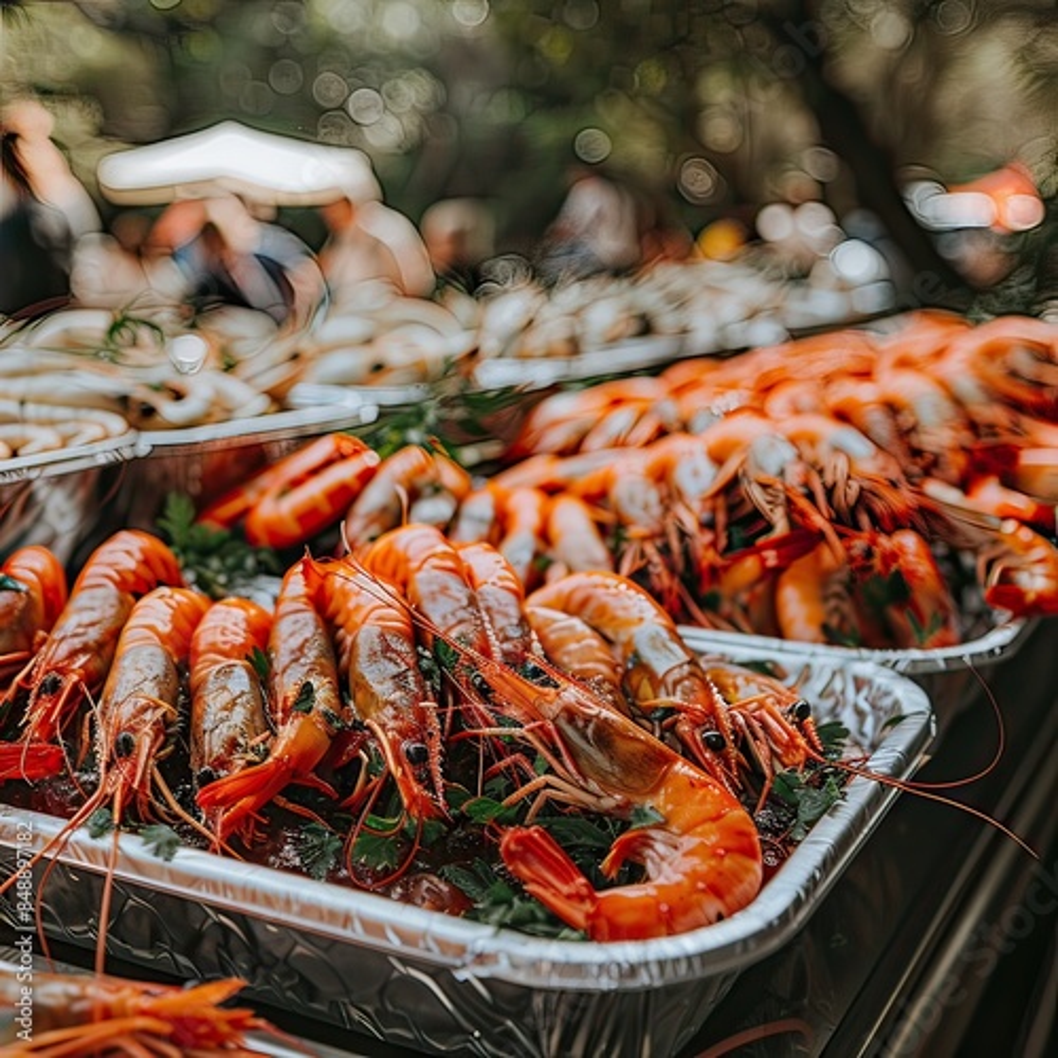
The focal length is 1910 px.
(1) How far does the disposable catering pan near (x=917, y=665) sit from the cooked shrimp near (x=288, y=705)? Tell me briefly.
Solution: It comes to 31.0 centimeters.
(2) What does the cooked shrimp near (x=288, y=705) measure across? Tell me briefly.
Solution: It's about 3.2 centimeters across.
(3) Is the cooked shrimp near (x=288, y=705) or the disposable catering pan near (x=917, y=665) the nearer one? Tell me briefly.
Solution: The cooked shrimp sits closer.
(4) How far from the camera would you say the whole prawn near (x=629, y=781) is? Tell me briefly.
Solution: It's about 74.3 centimeters away.
